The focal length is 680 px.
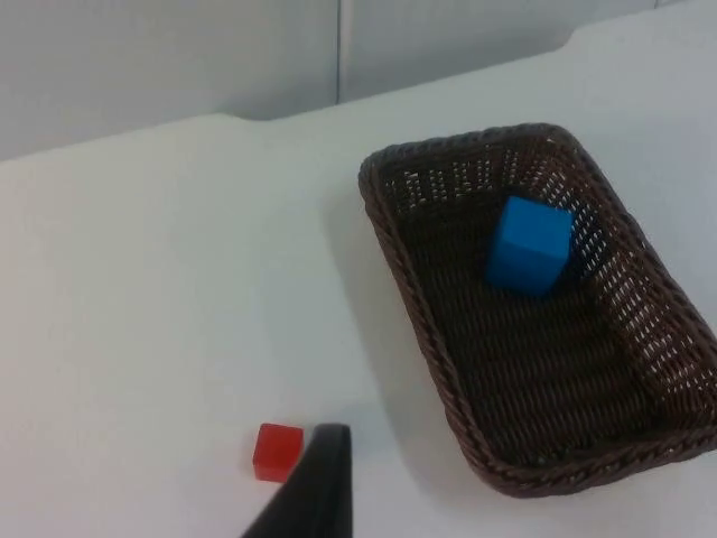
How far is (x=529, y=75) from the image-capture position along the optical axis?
0.719 meters

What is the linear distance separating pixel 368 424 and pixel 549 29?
0.525m

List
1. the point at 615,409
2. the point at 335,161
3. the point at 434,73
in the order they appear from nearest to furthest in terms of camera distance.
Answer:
the point at 615,409 → the point at 335,161 → the point at 434,73

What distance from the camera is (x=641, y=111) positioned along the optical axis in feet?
2.272

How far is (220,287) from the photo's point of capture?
1.784 ft

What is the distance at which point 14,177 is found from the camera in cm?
60.3

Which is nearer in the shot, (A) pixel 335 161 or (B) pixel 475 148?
(B) pixel 475 148

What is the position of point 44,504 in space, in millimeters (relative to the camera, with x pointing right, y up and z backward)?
(-202, -141, -439)

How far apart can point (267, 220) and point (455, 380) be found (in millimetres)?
239

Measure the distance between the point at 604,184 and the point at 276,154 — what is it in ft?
0.945

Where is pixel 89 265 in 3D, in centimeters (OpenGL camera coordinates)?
(-21.8, 1.3, -55.1)

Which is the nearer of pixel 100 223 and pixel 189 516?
pixel 189 516

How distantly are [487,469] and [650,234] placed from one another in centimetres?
30.4

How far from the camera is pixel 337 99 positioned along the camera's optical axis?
2.367ft

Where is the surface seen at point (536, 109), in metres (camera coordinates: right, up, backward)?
(0.172, 0.171, -0.688)

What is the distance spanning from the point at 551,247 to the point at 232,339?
0.245 m

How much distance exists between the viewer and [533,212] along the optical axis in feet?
1.699

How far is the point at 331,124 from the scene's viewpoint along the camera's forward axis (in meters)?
0.661

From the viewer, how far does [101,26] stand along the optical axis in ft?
1.797

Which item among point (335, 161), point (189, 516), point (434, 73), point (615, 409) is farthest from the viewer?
point (434, 73)

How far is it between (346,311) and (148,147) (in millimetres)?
253

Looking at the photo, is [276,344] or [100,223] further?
[100,223]

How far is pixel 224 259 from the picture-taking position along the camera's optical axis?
561 mm
